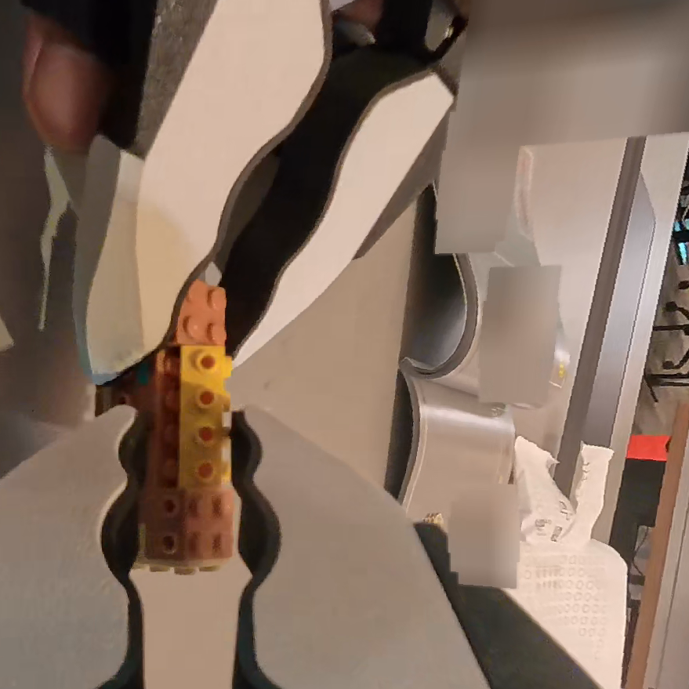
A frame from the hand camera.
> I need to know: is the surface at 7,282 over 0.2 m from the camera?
No
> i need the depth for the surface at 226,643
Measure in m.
0.222
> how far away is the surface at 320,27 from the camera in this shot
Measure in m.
0.127
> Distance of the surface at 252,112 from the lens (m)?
0.125
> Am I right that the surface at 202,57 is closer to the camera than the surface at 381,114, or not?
Yes
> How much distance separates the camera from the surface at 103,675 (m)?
0.061
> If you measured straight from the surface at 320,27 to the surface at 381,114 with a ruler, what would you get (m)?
0.027
